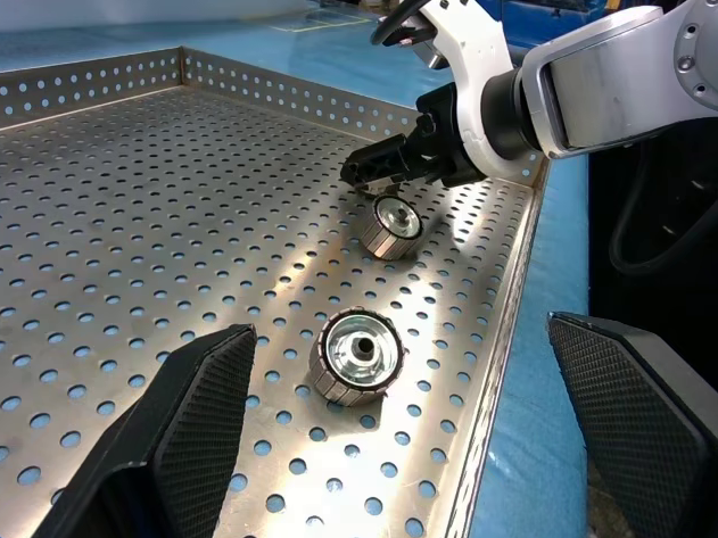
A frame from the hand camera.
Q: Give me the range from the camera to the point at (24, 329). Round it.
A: 8in
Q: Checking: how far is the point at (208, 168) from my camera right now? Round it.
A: 14in
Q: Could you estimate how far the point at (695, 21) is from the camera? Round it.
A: 7in
